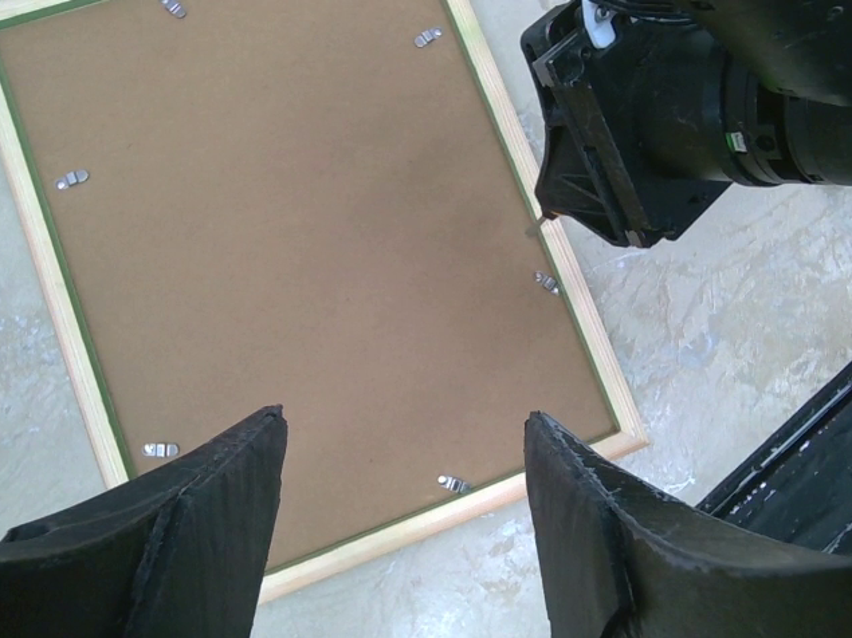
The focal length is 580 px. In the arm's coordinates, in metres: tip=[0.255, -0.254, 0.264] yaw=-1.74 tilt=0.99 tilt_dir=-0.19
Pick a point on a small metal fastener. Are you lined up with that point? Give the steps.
Small metal fastener: pixel (78, 174)
Where the gripper would land if lowered vertically: (406, 417)
Gap right in the picture ≈ -0.224 m
Gap up in the picture ≈ 0.161 m
Picture right, in the arm's axes = (cos(yaw), sin(yaw)) = (cos(-1.74), sin(-1.74)) = (-0.168, -0.986)
Picture up, in the arm's axes = (-sin(yaw), cos(yaw)) = (0.986, -0.168)
Move = gap right * picture right + gap up * picture up = -0.224 * (-0.168, -0.986) + 0.161 * (0.986, -0.168) = (0.196, 0.194) m
Target = tip + move = (0.255, -0.254) + (0.196, 0.194) = (0.451, -0.060) m
Length of the move = sqrt(0.196^2 + 0.194^2) = 0.276 m
Lined up (within 0.02 m)? 0.276 >= 0.02, so no
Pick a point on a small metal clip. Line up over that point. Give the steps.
Small metal clip: pixel (430, 34)
Where the gripper would land if lowered vertically: (406, 417)
Gap right in the picture ≈ 0.012 m
Gap up in the picture ≈ 0.275 m
Picture right, in the arm's axes = (cos(yaw), sin(yaw)) = (cos(-1.74), sin(-1.74)) = (-0.168, -0.986)
Picture up, in the arm's axes = (-sin(yaw), cos(yaw)) = (0.986, -0.168)
Move = gap right * picture right + gap up * picture up = 0.012 * (-0.168, -0.986) + 0.275 * (0.986, -0.168) = (0.269, -0.058) m
Target = tip + move = (0.255, -0.254) + (0.269, -0.058) = (0.524, -0.312) m
Length of the move = sqrt(0.269^2 + (-0.058)^2) = 0.275 m
Lined up before moving (within 0.02 m)? 0.275 >= 0.02, so no
